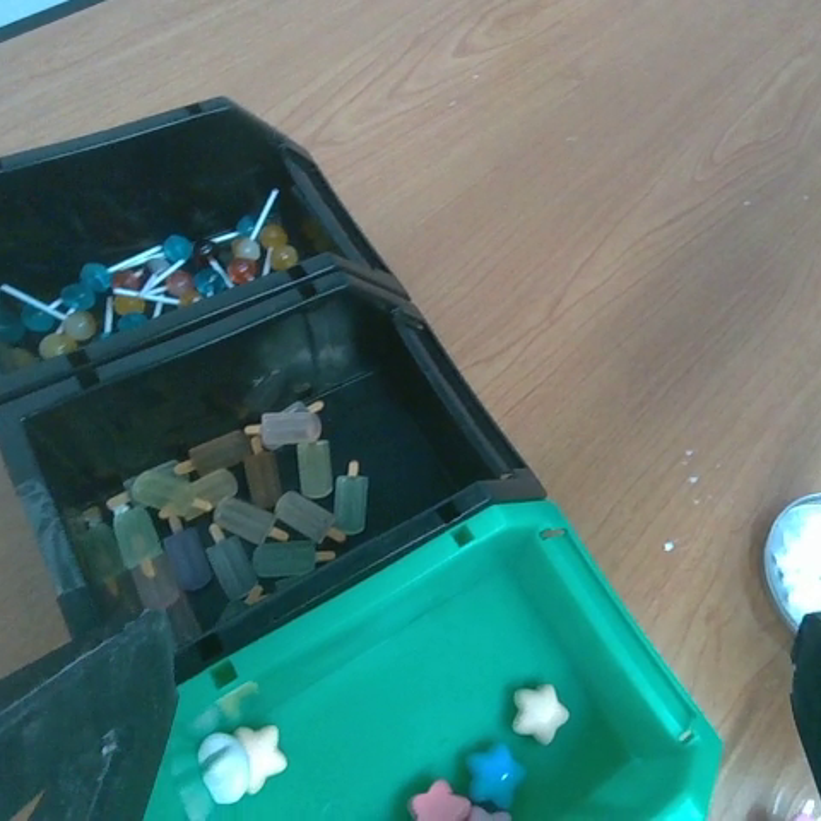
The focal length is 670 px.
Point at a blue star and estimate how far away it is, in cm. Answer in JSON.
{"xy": [498, 773], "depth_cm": 26.2}
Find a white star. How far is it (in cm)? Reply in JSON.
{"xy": [541, 717], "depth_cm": 27.2}
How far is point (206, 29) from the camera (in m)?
0.463
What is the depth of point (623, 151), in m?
0.463
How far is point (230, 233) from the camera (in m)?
0.382
